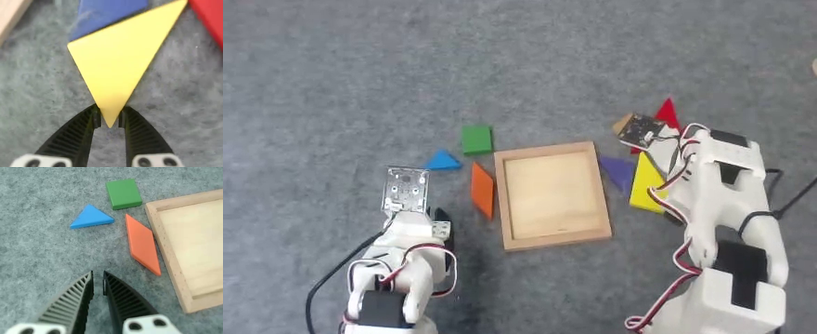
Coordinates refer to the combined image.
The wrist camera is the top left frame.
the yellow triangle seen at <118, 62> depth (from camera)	0.10 metres
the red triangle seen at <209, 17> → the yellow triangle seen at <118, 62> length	0.06 metres
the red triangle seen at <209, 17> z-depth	0.09 metres
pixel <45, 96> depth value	0.12 metres
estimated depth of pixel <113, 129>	0.13 metres
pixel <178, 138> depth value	0.13 metres
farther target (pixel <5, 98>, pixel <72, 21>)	Pixel <5, 98>
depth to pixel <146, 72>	0.11 metres
